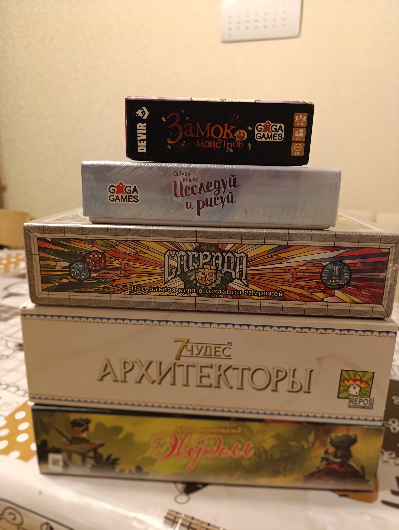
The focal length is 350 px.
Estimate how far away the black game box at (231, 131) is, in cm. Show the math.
Opposite edges: (126, 128), (310, 134)
Physical span ≈ 16.3 cm
Span in pixels = √((310 - 126)² + (134 - 128)²) = 184 px
Depth = focal length × physical span / span in pixels = 350 × 16.3 / 184 = 31.0 cm
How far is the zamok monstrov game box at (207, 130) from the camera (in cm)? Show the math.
Opposite edges: (126, 128), (311, 134)
Physical span ≈ 16.3 cm
Span in pixels = √((311 - 126)² + (134 - 128)²) = 185 px
Depth = focal length × physical span / span in pixels = 350 × 16.3 / 185 = 30.8 cm
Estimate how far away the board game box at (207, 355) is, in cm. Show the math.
Opposite edges: (25, 355), (389, 372)
Physical span ≈ 37.3 cm
Span in pixels = √((389 - 25)² + (372 - 355)²) = 364 px
Depth = focal length × physical span / span in pixels = 350 × 37.3 / 364 = 35.9 cm
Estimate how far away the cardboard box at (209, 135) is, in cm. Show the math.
Opposite edges: (125, 129), (311, 135)
Physical span ≈ 16.3 cm
Span in pixels = √((311 - 125)² + (135 - 129)²) = 186 px
Depth = focal length × physical span / span in pixels = 350 × 16.3 / 186 = 30.7 cm
